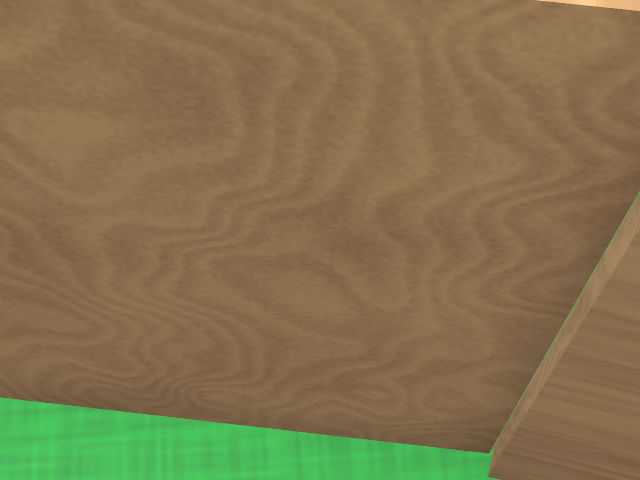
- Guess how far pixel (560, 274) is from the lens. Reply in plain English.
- 0.329 meters, roughly.
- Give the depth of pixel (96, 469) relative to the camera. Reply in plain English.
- Roughly 0.485 meters from the viewpoint.
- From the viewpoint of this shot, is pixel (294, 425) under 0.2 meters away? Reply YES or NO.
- NO
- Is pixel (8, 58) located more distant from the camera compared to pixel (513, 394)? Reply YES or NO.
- NO
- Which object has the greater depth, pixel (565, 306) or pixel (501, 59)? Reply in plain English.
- I think pixel (565, 306).
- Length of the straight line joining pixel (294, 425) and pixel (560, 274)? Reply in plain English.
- It's about 0.191 meters.
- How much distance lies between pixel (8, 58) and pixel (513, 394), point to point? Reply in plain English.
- Approximately 0.239 meters.
